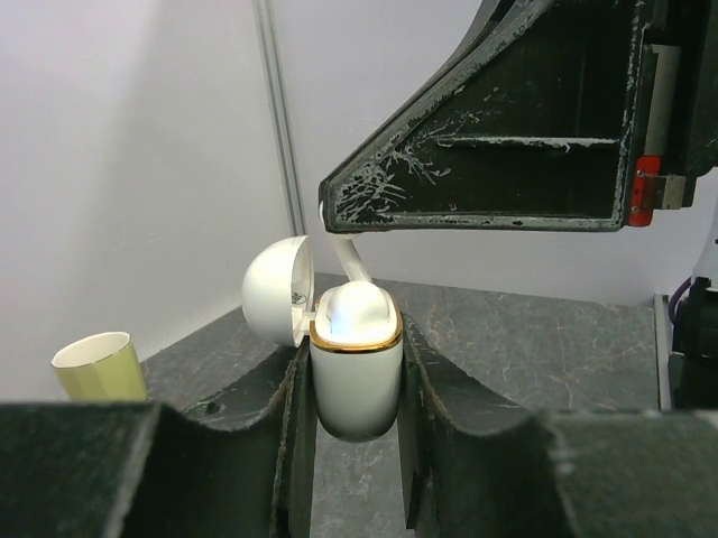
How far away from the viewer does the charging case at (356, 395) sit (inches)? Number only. 3.9
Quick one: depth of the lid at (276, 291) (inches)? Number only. 4.0
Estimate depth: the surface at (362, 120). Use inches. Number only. 34.4
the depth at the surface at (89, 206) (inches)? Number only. 25.6
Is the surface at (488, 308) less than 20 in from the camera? no
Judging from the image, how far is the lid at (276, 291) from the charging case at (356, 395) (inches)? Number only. 1.2
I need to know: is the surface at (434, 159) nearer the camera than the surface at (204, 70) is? yes
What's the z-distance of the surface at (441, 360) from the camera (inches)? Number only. 4.2
